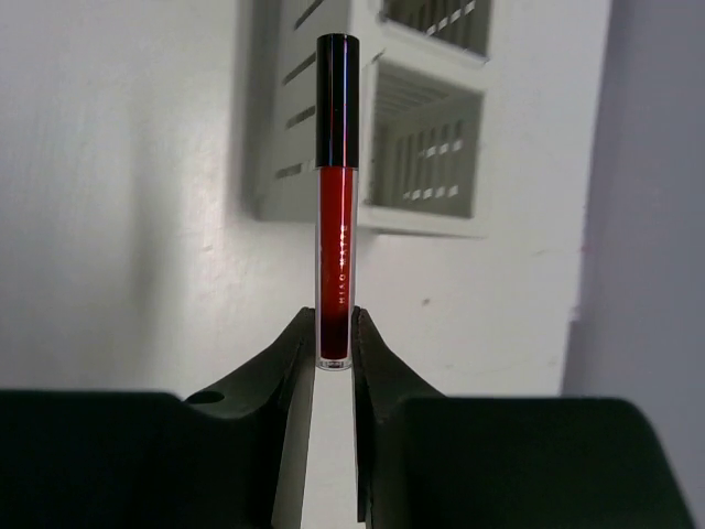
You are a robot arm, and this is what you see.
Is the surface at (x=246, y=373) in front of the surface at (x=393, y=271), as seen from the camera?
yes

Would the surface at (x=172, y=379) be more than 0.53 m from the camera in this shot?
no

whats closer to the camera the surface at (x=297, y=387) or the surface at (x=134, y=386)
the surface at (x=297, y=387)

What is the distance between the surface at (x=4, y=339) and the surface at (x=297, y=387), measured point to point? Roughly is fine.
roughly 0.26 m

How far from the camera would you say the surface at (x=486, y=180) is? Roughly is fine.
roughly 0.26 m

